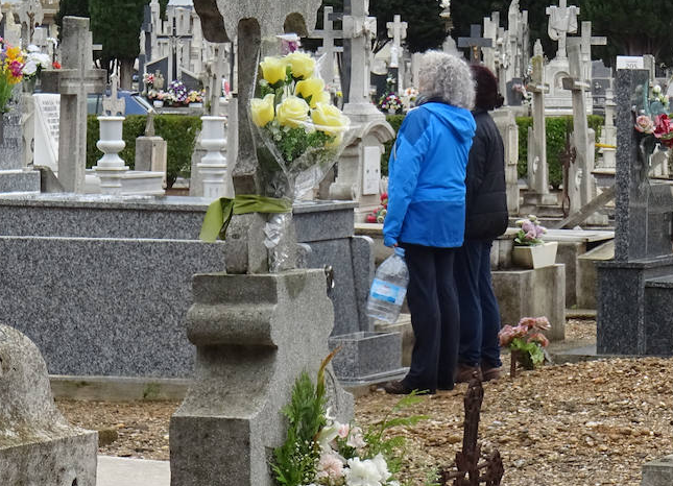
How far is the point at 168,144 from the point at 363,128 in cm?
1377

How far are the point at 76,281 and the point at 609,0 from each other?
30100 millimetres

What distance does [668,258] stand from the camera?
10.9 meters

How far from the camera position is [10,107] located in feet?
41.4

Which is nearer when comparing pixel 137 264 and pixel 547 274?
pixel 137 264

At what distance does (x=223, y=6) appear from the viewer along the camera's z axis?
522cm

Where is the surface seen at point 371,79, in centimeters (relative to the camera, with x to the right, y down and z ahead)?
(74, -339, 3769)

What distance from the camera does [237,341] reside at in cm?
434

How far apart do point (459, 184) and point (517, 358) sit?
1340 mm

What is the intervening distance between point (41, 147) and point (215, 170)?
3218mm

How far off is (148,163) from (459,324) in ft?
49.3

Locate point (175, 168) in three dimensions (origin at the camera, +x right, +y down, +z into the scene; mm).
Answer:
(-2543, -1186, 29029)

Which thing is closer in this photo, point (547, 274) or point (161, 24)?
point (547, 274)

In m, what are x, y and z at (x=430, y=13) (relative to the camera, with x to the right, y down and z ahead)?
(2.29, -5.61, 44.18)

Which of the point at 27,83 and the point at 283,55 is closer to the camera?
the point at 283,55

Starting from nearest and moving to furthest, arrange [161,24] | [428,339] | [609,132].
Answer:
[428,339] → [609,132] → [161,24]

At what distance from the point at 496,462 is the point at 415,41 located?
3965 cm

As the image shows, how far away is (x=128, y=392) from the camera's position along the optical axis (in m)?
9.55

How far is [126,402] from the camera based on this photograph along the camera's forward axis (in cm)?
951

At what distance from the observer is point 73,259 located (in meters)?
9.62

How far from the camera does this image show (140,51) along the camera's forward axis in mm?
52925

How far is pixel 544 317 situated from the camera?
11.7m

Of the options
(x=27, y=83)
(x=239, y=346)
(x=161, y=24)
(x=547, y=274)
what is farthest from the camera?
(x=161, y=24)
